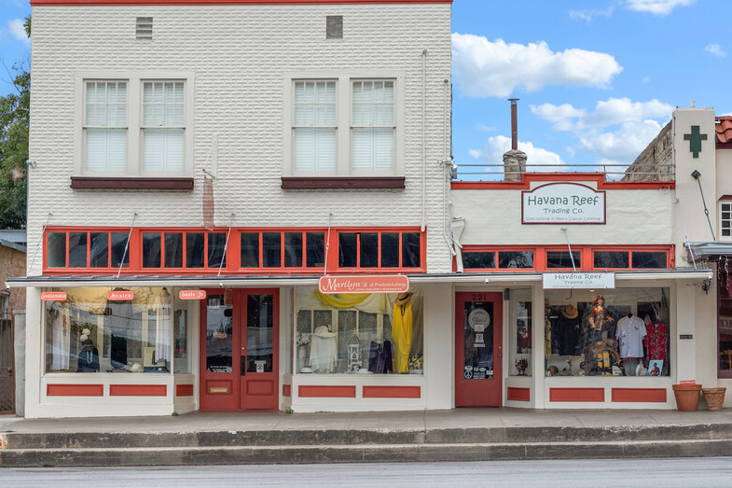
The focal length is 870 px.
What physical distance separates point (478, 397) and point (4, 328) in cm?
954

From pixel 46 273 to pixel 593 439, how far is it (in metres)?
9.94

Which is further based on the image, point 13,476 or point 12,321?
point 12,321

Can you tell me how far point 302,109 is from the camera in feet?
53.0

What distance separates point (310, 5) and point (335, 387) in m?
7.03

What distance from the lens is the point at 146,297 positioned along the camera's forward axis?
53.3ft

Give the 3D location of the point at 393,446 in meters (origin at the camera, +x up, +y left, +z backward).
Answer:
(-3.03, -0.42, -13.11)

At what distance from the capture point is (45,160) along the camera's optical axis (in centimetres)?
1615

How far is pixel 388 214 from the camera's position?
1593 centimetres

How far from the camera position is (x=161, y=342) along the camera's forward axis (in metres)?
16.2

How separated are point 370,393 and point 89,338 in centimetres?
532

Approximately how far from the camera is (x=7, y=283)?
1481 centimetres

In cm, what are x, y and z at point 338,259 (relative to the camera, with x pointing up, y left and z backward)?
(-29, 51, -1593)

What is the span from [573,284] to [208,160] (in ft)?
22.6

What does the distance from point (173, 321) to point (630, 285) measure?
332 inches

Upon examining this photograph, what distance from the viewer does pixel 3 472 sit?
12678 mm

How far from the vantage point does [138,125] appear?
16.1 m

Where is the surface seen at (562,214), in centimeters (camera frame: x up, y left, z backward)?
(55, -360, -1595)

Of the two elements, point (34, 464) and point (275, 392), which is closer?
point (34, 464)

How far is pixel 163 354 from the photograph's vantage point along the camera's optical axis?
1617cm

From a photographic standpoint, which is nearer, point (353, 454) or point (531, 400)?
point (353, 454)
